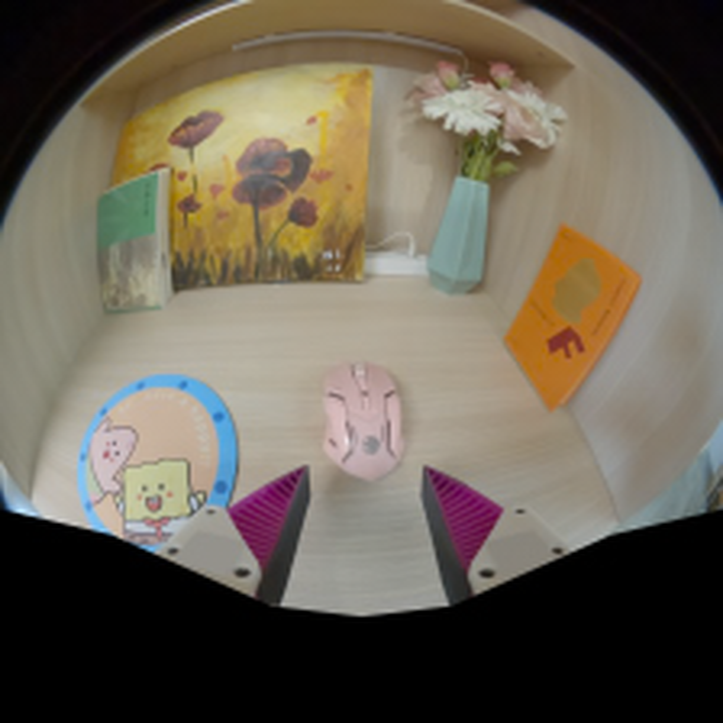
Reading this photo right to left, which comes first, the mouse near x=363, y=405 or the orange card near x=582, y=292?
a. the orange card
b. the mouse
a
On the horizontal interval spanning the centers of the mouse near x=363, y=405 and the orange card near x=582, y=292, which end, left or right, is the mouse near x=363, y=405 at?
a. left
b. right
a
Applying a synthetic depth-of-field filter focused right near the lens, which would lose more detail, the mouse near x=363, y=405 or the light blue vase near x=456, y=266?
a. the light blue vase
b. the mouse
a
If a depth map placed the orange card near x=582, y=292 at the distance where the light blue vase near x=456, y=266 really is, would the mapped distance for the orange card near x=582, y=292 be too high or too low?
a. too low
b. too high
b
